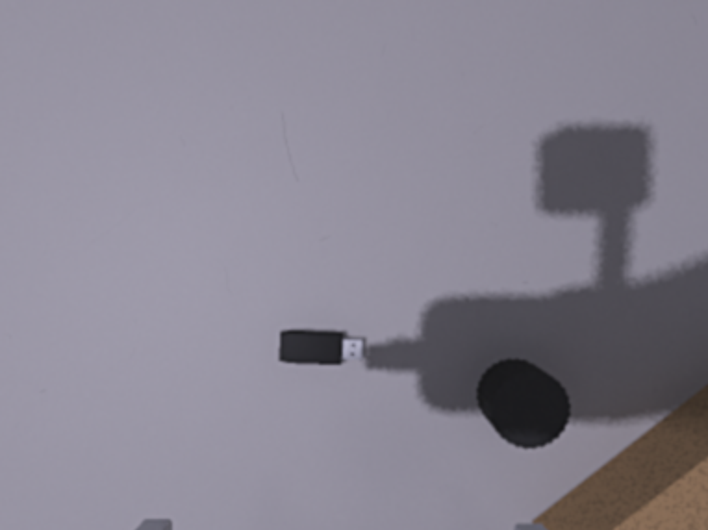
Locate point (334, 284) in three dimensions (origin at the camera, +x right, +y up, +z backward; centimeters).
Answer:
(-1.2, -1.2, -31.9)

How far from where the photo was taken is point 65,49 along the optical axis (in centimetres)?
30.8

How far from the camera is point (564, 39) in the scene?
315 mm

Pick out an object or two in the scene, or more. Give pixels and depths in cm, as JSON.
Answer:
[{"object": "box", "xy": [705, 516], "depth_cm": 28.2}, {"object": "plug", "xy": [317, 347], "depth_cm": 31.2}, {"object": "cap", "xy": [523, 403], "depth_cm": 29.4}]

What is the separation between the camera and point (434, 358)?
32.3cm

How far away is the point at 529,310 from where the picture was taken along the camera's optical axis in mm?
323

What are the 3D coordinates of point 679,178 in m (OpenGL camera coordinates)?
(0.187, 0.049, -0.321)

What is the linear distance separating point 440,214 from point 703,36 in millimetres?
176

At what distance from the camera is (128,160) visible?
312 millimetres

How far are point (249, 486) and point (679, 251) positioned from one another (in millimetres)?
292

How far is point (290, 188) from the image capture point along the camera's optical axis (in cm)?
31.5

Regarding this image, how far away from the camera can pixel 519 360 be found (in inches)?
12.55

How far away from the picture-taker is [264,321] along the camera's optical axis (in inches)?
12.57

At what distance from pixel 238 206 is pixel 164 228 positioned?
46 mm

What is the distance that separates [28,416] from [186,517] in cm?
11.4
